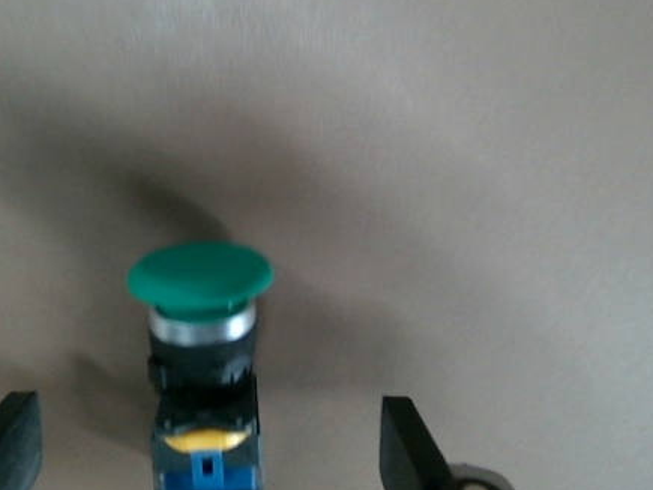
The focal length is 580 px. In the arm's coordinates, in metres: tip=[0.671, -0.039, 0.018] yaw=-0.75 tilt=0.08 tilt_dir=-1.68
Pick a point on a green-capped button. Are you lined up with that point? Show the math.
Green-capped button: at (198, 280)
Going straight down, the gripper lands at: (216, 410)
Error right in the image ≈ -0.004 m
Error up in the image ≈ 0.040 m
Image right, in the arm's axes = (cos(yaw), sin(yaw)) = (cos(-0.75), sin(-0.75)) = (0.732, -0.682)
Image up, in the arm's axes = (-sin(yaw), cos(yaw)) = (0.682, 0.732)
Move = error right * image right + error up * image up = -0.004 * (0.732, -0.682) + 0.040 * (0.682, 0.732) = (0.024, 0.032) m
Target = tip + move = (0.671, -0.039) + (0.024, 0.032) = (0.695, -0.007) m
Distance to move = sqrt(0.024^2 + 0.032^2) = 0.040 m
Lined up (within 0.02 m)? 0.040 >= 0.02, so no
